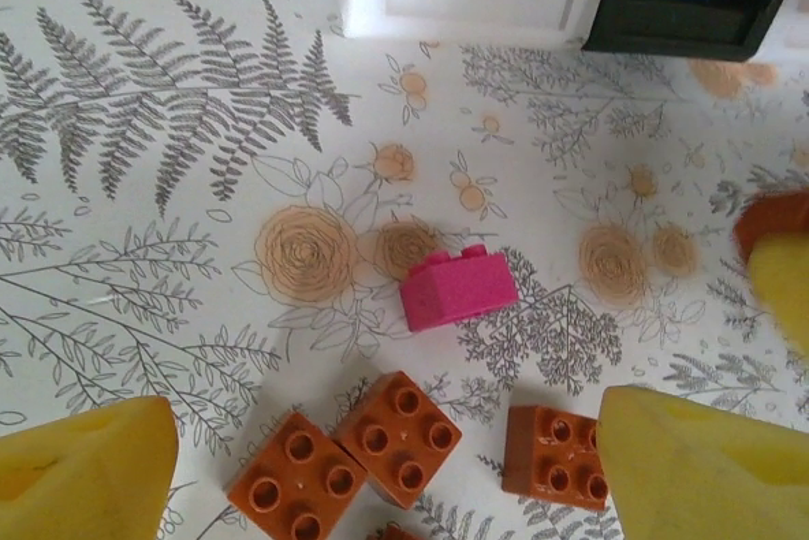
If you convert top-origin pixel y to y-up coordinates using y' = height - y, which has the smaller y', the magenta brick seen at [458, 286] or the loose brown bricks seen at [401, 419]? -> the loose brown bricks
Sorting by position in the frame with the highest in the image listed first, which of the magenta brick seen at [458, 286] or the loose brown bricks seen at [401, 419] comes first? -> the magenta brick
